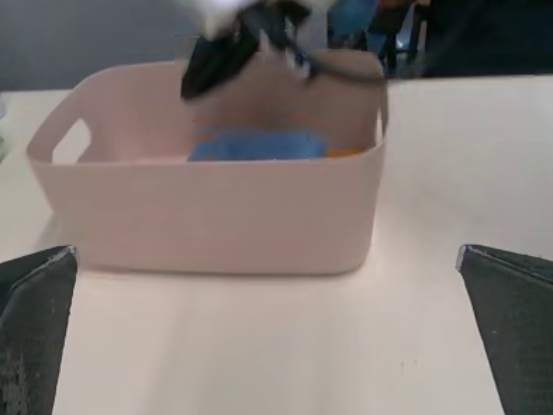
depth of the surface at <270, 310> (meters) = 0.352
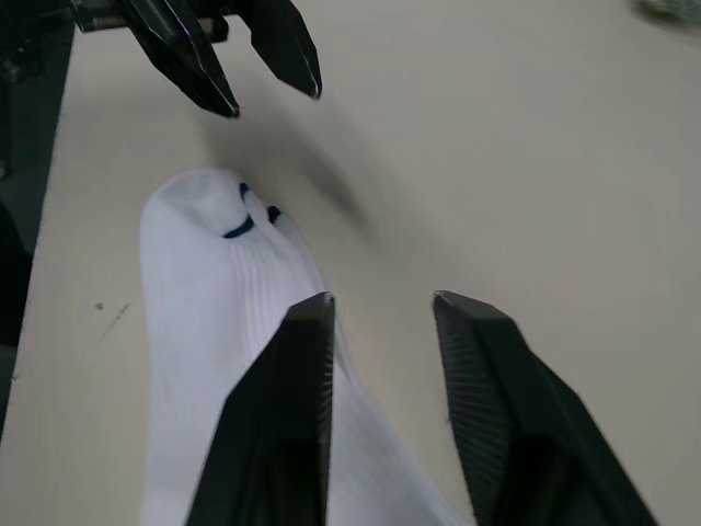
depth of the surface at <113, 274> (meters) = 0.207
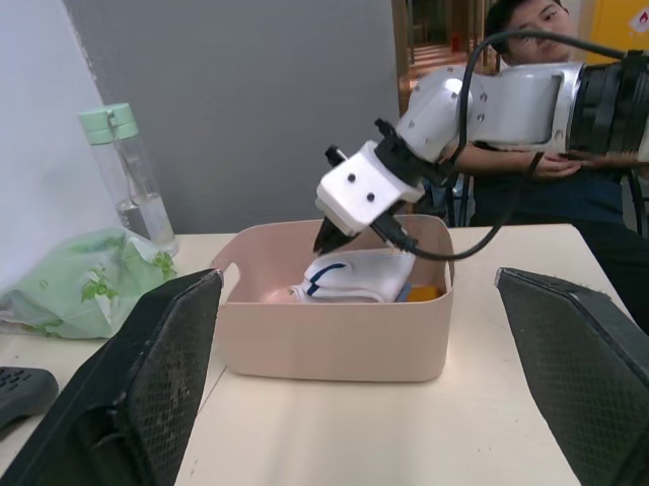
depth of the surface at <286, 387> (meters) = 0.377
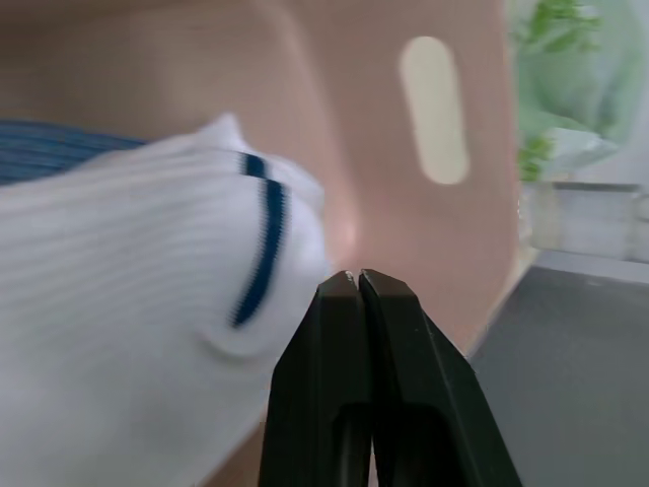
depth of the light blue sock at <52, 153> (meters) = 0.100
